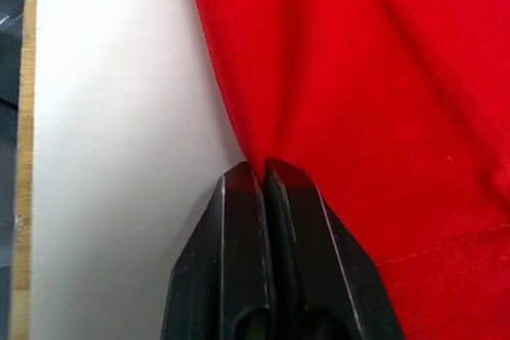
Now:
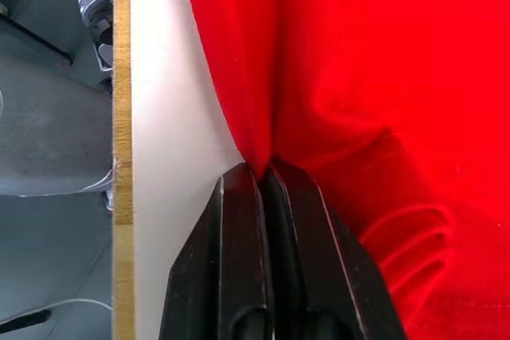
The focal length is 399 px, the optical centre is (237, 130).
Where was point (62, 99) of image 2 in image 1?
[5, 164]
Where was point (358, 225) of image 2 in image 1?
hidden
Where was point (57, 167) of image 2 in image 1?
out of view
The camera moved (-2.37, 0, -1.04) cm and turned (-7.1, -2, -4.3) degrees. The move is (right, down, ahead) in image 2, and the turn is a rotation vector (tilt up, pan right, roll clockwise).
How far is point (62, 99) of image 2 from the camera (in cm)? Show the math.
Match in image 1: (5, 164)
Lens distortion: small
Without the rotation = (5, 164) rotated by (7.1, 2, 4.3) degrees = (23, 98)
Parallax in x = 23 − 62 = -39 px
Pixels from centre = 23 − 237 = -214 px
Depth = (focal length × move right − pixels from centre × move ahead) / parallax = (399 × (-2.37) − (-214) × (-1.04)) / (-39) = (-945.63 − 222.56) / (-39) = -1168.19 / (-39) = 30.0 cm
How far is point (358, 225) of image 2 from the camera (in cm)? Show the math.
Match in image 1: hidden, so can't triangulate
Depth by eye ≈ 8.8 cm
